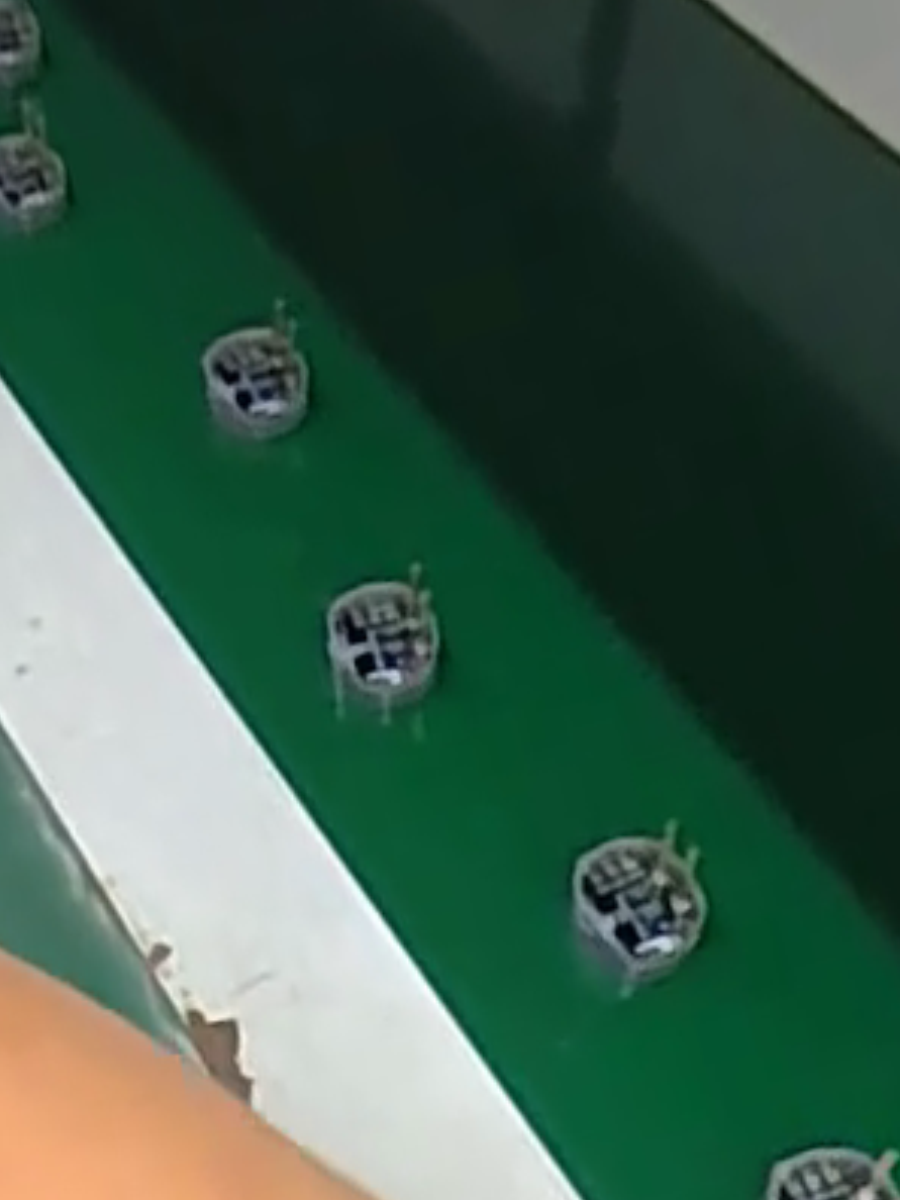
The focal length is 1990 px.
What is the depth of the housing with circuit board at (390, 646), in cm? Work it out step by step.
Endpoints: (383, 579), (383, 716)
Actual size ≈ 3.3 cm
Size in pixels = 716 - 579 = 137 px
Distance = focal length · actual size / size in pixels = 1990 · 3.3 / 137 = 47.9 cm
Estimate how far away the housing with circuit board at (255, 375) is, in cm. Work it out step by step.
Endpoints: (255, 324), (255, 441)
Actual size ≈ 3.2 cm
Size in pixels = 441 - 324 = 117 px
Distance = focal length · actual size / size in pixels = 1990 · 3.2 / 117 = 54.4 cm
